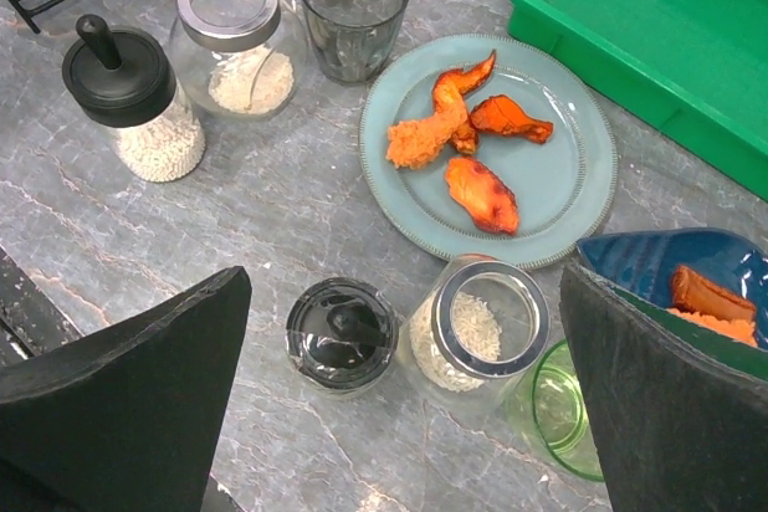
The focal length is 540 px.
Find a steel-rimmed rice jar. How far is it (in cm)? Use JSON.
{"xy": [481, 332], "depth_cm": 30.8}
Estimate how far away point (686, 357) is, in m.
0.083
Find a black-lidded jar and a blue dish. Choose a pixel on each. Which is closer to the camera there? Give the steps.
Black-lidded jar: at (341, 334), depth ≈ 28.8 cm
Blue dish: at (728, 276), depth ≈ 42.7 cm
Comparison: 28.8 < 42.7
Closer: black-lidded jar
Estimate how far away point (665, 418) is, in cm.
9.0
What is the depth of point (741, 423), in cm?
6.9
